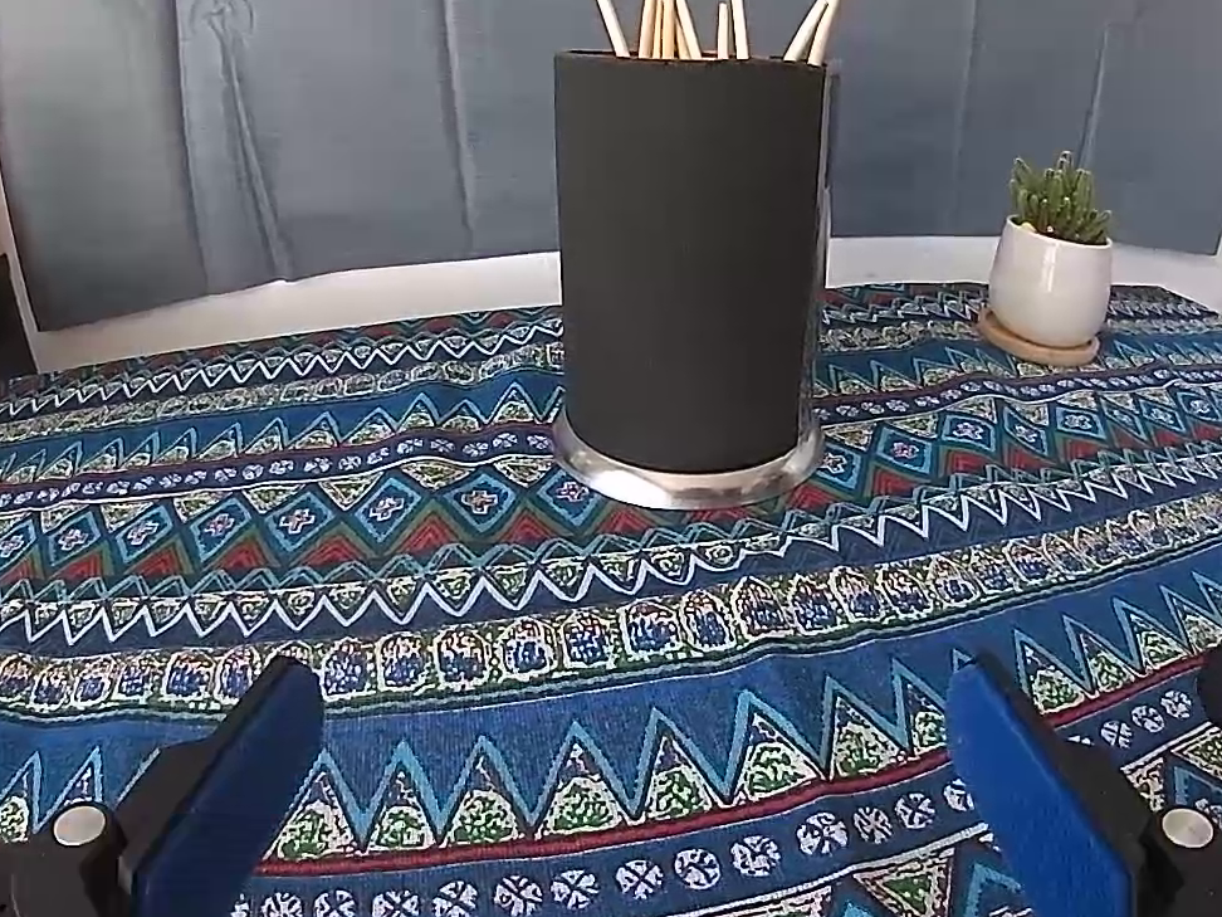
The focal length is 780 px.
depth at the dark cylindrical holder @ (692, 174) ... 0.239 m
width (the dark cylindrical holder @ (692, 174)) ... 0.097 m
